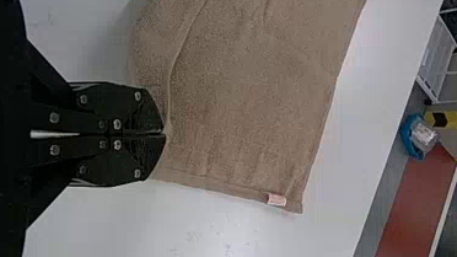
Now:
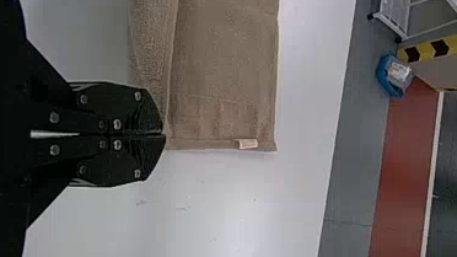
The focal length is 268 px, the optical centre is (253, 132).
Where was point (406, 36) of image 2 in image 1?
[437, 100]
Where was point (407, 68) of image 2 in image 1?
[432, 132]
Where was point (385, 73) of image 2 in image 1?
[409, 132]
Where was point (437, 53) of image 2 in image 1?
out of view
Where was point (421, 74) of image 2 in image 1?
[445, 141]
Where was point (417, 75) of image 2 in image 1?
[440, 141]
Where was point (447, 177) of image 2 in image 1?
[452, 248]
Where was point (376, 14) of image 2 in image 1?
hidden
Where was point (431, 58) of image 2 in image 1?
out of view
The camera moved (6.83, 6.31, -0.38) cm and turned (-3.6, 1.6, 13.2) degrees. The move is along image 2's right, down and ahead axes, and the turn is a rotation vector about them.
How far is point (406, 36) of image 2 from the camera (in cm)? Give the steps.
Match in image 1: (437, 100)
Lens distortion: small
Corrected for the turn = (437, 100) rotated by (3.6, -1.6, -13.2) degrees = (415, 43)
Parallax in x = 415 - 406 = 9 px, too small to triangulate
Depth ≈ 209.2 cm
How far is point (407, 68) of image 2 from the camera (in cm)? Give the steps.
Match in image 1: (432, 132)
Lens distortion: small
Corrected for the turn = (432, 132) rotated by (3.6, -1.6, -13.2) degrees = (416, 76)
Parallax in x = 416 - 407 = 9 px, too small to triangulate
Depth ≈ 197.2 cm
